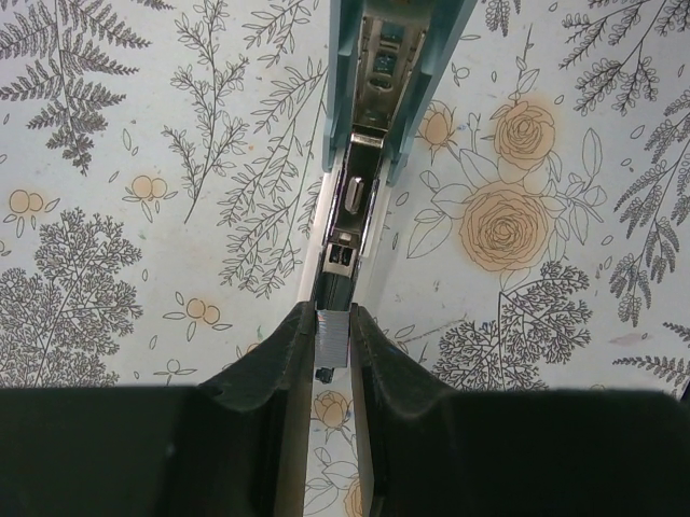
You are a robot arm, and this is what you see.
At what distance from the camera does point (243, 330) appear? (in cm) 20.0 cm
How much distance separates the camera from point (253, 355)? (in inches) 3.7 in
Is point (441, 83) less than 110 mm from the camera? nope
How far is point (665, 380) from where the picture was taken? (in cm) 19.5 cm
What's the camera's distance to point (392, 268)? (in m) 0.193 m
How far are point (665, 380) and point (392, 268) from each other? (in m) 0.139 m
